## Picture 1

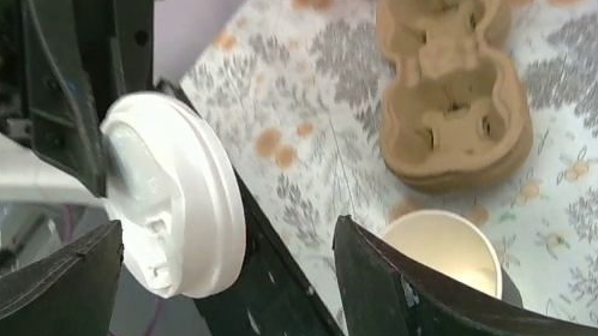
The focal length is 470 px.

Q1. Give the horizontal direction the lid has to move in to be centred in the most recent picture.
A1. Right

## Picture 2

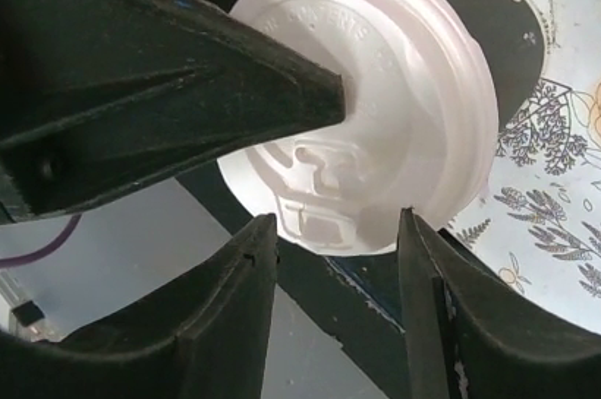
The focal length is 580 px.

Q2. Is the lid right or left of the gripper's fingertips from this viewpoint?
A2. Right

